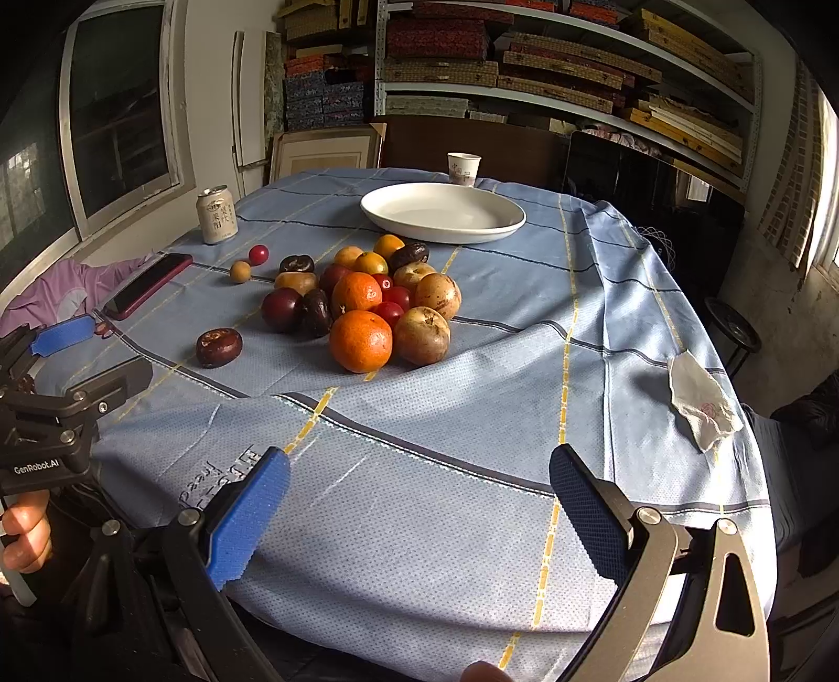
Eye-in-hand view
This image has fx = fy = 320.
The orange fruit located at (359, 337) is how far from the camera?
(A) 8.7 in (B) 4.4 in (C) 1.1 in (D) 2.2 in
(A)

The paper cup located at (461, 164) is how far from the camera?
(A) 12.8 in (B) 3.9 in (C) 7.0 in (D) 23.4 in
(D)

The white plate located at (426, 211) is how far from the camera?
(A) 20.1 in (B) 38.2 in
(A)

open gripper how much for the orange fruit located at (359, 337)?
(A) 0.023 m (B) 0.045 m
(B)

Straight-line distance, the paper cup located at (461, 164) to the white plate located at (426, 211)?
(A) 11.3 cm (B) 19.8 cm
(B)

